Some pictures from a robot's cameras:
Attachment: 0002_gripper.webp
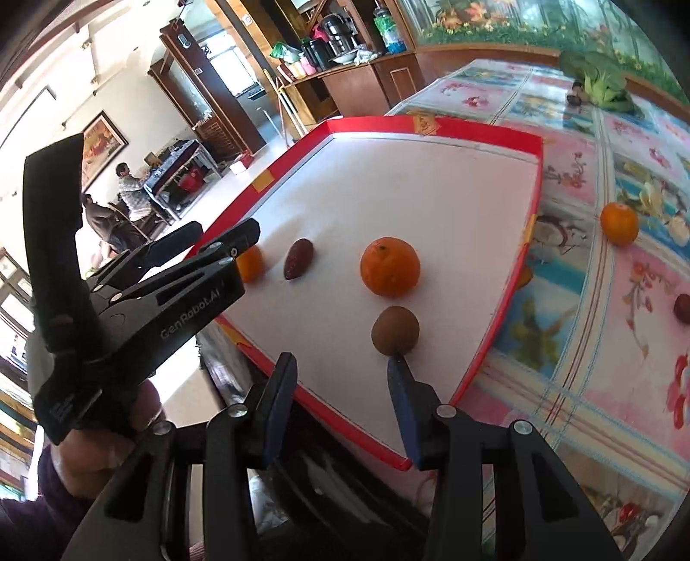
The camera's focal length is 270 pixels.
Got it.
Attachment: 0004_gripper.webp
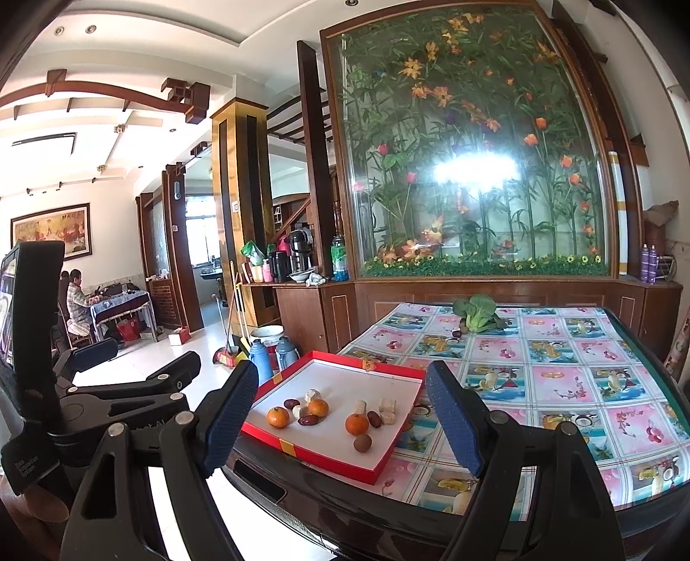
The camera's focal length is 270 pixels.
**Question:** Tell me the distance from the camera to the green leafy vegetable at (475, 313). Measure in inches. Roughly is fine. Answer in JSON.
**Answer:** {"result_in": 25}

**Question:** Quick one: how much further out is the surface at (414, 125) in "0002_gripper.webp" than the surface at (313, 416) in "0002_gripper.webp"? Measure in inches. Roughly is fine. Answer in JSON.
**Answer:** {"result_in": 4}

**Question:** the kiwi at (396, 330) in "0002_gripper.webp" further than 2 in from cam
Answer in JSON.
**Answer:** {"result": true}

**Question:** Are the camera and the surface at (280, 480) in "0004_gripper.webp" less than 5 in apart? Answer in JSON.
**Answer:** {"result": false}

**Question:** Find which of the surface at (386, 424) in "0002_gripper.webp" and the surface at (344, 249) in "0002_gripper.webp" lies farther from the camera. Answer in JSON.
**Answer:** {"result": "surface at (344, 249) in \"0002_gripper.webp\""}

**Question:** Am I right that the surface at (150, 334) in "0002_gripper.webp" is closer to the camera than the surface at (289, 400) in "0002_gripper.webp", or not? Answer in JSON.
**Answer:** {"result": true}

